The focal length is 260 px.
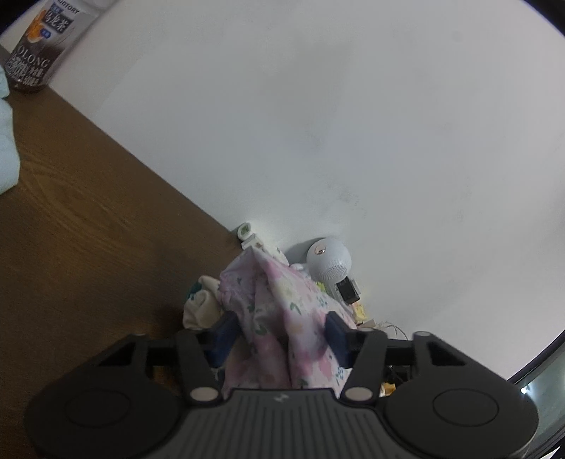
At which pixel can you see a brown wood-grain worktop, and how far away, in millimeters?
(88,247), 144 millimeters

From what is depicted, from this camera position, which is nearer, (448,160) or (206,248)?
(206,248)

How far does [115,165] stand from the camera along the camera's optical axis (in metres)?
0.206

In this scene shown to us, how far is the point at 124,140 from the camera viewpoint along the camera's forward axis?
23.7 centimetres

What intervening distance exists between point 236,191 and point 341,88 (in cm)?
19.1

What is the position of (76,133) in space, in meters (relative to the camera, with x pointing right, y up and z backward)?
(-0.189, 0.112, -0.165)

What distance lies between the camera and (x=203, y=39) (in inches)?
7.28

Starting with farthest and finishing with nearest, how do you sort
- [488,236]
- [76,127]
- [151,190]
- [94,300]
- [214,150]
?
[488,236] → [214,150] → [151,190] → [76,127] → [94,300]

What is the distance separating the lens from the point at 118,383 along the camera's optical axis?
56 millimetres

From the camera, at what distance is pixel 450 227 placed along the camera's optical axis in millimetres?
539

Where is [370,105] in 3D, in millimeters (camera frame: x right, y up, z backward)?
(114, 194, -287)

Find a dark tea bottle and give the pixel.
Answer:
(39,46)

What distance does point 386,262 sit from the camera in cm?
57.3

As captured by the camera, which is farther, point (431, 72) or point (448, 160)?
point (448, 160)

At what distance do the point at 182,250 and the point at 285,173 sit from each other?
0.173 metres

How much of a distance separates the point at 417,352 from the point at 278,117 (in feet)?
0.929

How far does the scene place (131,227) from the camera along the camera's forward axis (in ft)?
0.637

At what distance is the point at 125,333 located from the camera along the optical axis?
0.462 ft

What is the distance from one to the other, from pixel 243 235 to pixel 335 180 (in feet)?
0.515
